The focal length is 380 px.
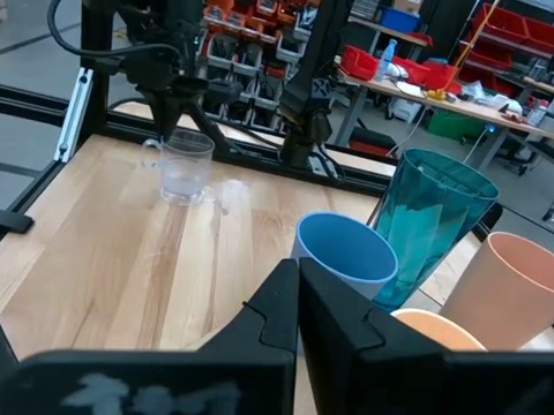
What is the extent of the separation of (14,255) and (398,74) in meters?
2.361

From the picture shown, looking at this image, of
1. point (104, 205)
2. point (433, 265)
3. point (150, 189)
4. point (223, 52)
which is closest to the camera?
point (433, 265)

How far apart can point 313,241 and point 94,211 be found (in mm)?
297

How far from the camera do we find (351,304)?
74 millimetres

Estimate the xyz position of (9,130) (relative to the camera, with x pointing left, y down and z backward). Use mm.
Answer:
(1519, -436, -2038)

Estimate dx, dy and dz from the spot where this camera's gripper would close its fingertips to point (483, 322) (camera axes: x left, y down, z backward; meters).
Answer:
(-0.163, 0.075, -0.202)

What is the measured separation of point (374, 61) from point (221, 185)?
72.51 inches

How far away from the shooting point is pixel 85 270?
379mm

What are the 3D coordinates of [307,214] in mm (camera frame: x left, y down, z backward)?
(-24, 6, -303)

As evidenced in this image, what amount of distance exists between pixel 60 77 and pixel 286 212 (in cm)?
296.5

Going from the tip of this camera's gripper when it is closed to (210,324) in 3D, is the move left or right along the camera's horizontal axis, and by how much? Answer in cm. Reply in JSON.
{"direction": "left", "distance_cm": 7.2}

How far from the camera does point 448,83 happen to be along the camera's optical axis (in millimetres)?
2393

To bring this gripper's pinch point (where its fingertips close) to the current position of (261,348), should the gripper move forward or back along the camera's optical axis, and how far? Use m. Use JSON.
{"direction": "back", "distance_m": 0.052}

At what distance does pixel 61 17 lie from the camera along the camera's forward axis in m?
4.028

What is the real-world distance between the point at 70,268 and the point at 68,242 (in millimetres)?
42

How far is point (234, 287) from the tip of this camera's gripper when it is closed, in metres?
0.327

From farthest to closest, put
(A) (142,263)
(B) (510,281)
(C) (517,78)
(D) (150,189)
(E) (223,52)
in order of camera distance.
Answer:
(C) (517,78), (E) (223,52), (D) (150,189), (A) (142,263), (B) (510,281)

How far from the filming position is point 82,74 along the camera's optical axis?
55.2 cm

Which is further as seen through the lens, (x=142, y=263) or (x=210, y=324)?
(x=142, y=263)

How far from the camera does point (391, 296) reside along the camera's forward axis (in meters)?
0.390

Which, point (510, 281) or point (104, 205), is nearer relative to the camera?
point (510, 281)

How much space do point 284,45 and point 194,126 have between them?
167.6 cm

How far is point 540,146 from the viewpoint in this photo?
3.727 metres

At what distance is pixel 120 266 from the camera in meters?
0.397

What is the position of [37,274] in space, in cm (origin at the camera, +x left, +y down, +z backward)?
(23.7, 6.7, -35.6)

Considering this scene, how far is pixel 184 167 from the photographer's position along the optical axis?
50.9 centimetres

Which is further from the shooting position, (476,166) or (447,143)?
(447,143)
